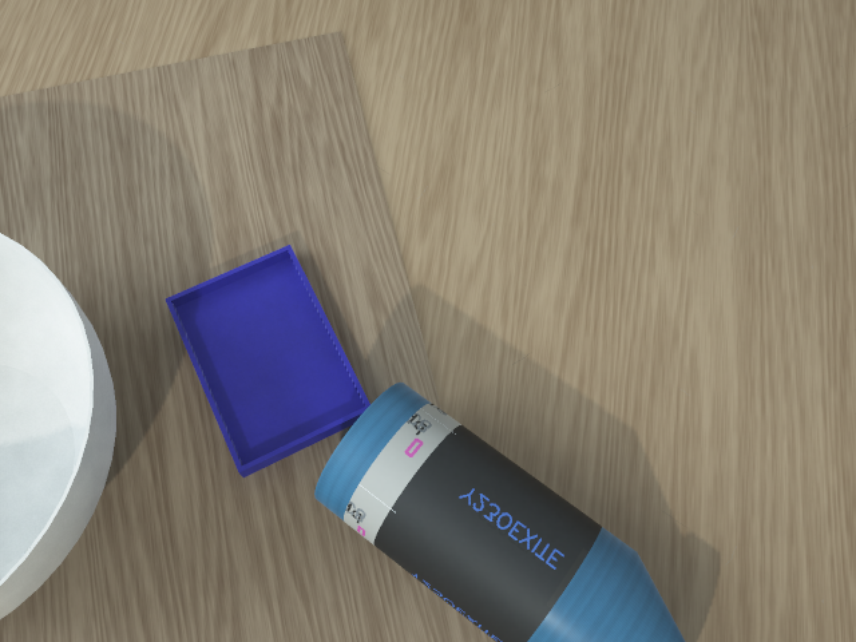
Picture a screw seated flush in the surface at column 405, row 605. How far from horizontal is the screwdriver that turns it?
90 deg

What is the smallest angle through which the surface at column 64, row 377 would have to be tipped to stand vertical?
49 deg

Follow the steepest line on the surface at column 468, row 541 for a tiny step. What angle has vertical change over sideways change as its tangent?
20 deg

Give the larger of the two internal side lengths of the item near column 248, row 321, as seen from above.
8.8 cm

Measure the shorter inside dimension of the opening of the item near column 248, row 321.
6.0 cm

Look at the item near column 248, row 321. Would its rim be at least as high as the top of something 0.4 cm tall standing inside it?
yes

